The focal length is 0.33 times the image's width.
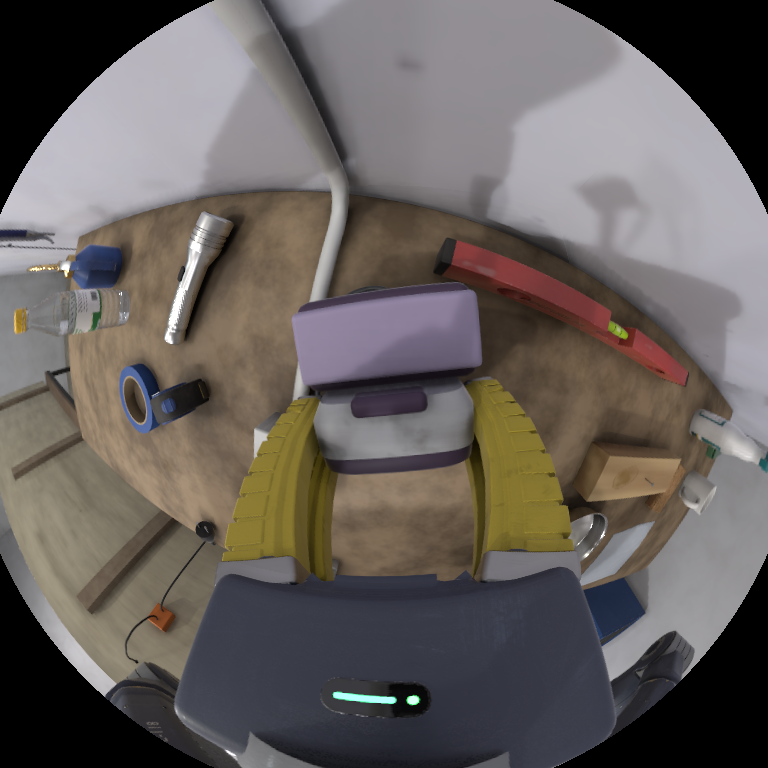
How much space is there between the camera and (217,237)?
0.649 ft

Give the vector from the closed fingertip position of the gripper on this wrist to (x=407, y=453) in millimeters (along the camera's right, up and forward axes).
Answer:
(3, -7, -39)

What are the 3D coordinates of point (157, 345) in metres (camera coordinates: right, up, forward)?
(-0.332, 0.056, 0.263)

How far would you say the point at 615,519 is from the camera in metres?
0.29

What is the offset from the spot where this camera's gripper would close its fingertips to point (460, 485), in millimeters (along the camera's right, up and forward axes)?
(84, -99, 133)

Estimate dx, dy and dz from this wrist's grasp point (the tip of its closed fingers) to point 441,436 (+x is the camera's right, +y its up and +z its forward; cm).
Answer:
(1.7, 0.1, -4.1)

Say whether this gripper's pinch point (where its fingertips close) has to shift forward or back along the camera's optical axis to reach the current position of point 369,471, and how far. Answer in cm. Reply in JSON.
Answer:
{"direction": "back", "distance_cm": 3.4}

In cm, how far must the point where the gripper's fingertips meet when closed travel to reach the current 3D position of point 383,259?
16.3

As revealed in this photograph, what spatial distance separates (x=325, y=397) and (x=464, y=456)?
7.2 cm

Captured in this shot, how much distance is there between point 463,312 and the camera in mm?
111

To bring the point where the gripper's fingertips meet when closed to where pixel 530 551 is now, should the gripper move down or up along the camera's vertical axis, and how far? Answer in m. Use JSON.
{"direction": "down", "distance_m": 0.016}

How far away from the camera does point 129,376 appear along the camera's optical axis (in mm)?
253

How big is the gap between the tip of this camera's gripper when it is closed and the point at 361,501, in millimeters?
196

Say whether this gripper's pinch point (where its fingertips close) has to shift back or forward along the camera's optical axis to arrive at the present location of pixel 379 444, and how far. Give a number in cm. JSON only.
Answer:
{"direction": "back", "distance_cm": 3.9}

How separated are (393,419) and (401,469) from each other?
25 mm

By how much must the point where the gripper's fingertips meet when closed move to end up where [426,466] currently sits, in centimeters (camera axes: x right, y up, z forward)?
(1.1, -1.4, -3.6)

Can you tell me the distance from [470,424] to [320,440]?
0.07 meters

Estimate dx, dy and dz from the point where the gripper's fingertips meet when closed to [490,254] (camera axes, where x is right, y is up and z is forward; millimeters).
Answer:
(76, 124, 23)

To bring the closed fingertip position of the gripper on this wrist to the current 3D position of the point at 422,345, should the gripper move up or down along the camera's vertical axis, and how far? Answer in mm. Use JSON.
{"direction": "up", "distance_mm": 41}

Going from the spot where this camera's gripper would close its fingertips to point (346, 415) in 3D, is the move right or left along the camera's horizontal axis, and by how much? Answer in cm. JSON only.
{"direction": "left", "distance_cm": 2.4}
